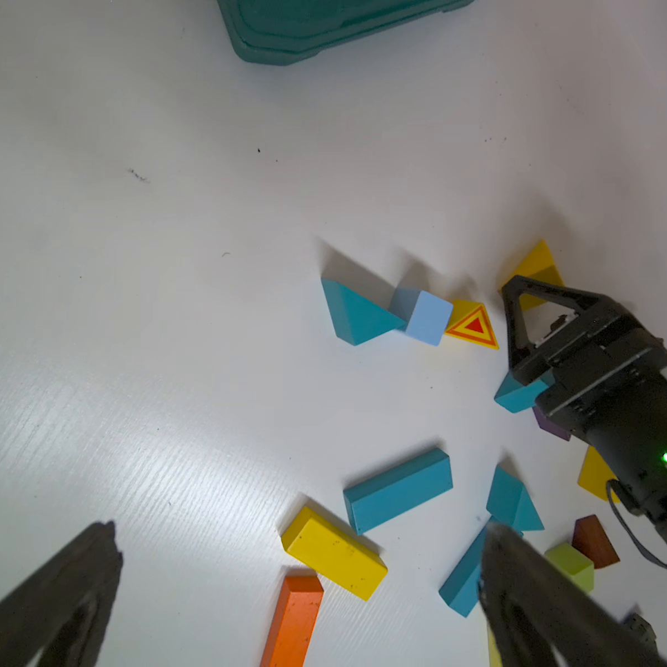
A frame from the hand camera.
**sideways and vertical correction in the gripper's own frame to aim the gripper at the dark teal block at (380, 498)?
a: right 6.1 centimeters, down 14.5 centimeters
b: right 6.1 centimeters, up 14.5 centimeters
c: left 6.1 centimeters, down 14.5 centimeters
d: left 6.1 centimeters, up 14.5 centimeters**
a: right 6.1 centimeters, down 14.5 centimeters

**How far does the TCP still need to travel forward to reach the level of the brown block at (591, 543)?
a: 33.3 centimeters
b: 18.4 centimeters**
b: 18.4 centimeters

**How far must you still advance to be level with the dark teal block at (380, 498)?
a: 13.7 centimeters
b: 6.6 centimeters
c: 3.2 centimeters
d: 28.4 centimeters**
a: 13.7 centimeters

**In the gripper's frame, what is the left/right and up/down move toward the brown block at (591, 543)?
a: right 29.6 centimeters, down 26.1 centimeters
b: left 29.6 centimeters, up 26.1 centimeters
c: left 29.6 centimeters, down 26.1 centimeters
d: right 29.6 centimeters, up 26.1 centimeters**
a: right 29.6 centimeters, down 26.1 centimeters

